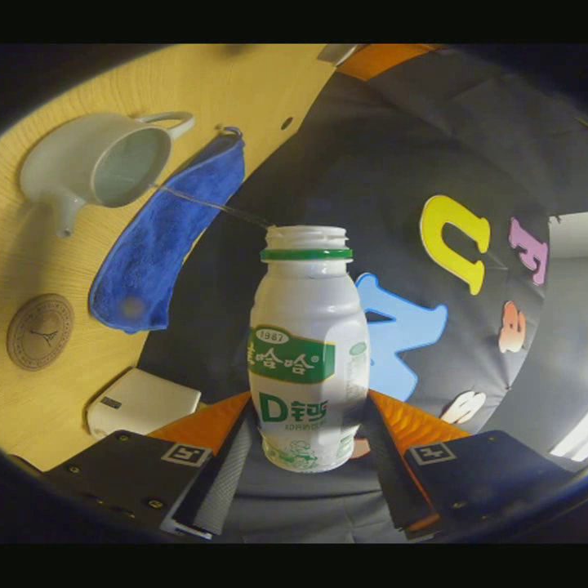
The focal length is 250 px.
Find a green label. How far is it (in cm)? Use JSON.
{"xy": [293, 360], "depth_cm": 10.0}
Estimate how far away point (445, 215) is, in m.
0.536
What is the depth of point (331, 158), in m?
0.506
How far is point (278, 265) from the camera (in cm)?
10.0
